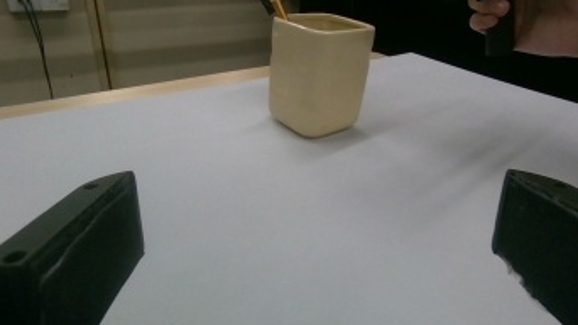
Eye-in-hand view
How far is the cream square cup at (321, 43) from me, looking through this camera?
0.328 m, roughly.
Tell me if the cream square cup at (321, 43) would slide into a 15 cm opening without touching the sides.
Yes.
